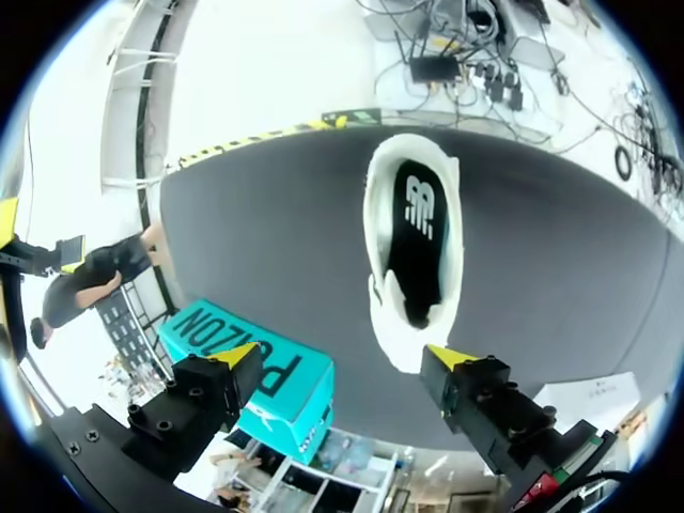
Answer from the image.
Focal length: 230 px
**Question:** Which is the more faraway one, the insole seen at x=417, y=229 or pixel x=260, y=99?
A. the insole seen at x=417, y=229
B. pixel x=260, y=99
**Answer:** B

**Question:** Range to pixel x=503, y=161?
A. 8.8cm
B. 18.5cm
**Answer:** B

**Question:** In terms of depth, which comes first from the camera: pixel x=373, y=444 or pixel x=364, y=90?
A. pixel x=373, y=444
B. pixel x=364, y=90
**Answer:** B

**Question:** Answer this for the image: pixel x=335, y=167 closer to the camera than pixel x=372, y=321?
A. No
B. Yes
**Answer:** B

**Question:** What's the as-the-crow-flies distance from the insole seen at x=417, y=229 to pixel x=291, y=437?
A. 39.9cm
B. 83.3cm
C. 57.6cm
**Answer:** C

